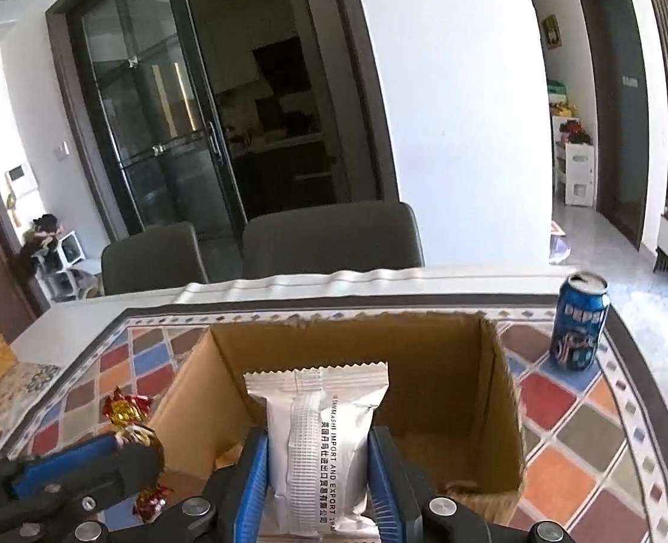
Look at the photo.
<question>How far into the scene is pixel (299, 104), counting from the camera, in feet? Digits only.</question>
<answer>10.7</answer>
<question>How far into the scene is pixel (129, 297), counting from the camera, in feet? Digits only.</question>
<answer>2.7</answer>
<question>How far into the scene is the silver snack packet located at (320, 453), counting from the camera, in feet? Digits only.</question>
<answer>0.3</answer>
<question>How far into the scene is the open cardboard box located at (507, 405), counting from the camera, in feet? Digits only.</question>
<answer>0.6</answer>
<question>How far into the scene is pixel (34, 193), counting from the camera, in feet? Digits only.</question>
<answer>5.7</answer>
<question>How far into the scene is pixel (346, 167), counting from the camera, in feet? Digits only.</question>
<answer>5.3</answer>
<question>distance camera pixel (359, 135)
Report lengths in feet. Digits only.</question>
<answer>4.7</answer>
